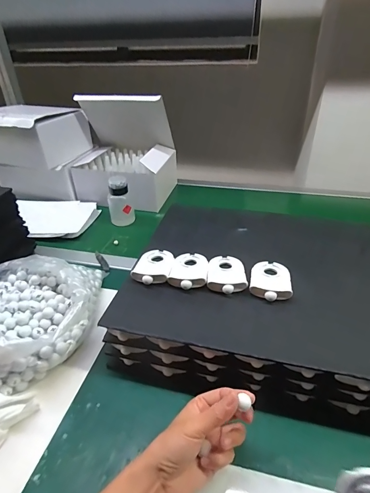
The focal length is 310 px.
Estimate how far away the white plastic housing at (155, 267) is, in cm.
51.3
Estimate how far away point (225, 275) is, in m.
0.49
